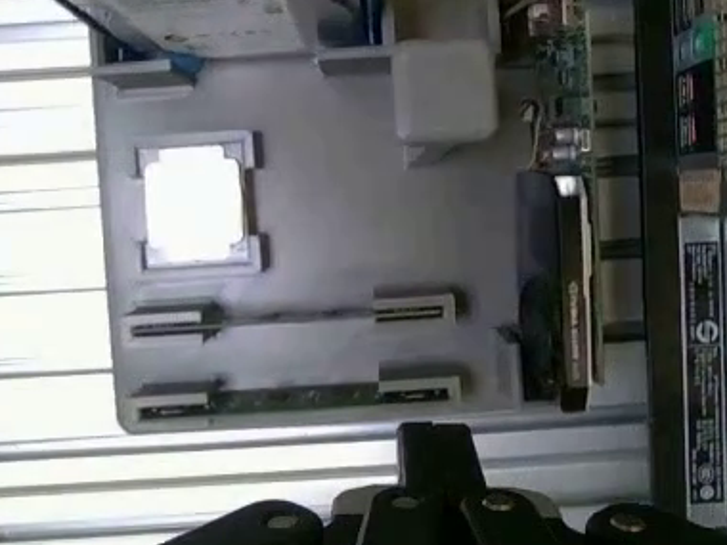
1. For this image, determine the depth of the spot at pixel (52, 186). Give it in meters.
0.357 meters
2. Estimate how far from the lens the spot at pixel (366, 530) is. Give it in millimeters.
100 millimeters
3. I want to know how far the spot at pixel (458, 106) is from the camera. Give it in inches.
8.1 inches
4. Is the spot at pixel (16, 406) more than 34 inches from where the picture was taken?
no
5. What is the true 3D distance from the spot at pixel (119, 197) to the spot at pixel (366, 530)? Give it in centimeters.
28.1 centimeters
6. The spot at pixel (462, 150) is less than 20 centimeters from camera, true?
no
